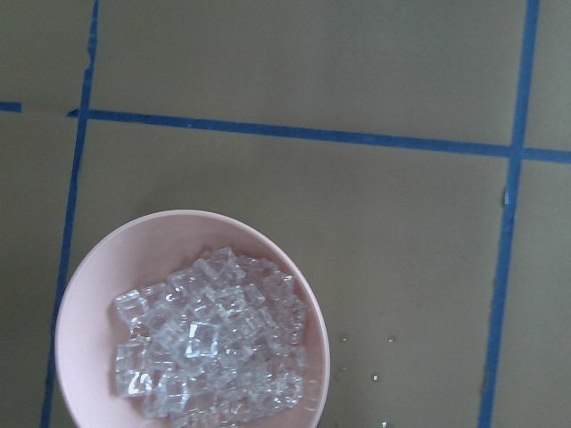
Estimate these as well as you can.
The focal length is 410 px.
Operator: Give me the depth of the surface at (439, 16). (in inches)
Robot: 14.1 inches
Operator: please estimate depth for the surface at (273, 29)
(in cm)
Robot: 38.3 centimeters
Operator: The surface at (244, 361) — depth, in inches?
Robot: 13.1 inches
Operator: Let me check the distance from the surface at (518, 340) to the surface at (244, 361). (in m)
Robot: 0.229 meters
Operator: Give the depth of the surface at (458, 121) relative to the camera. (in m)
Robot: 0.355 meters
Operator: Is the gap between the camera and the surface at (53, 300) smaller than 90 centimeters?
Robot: yes
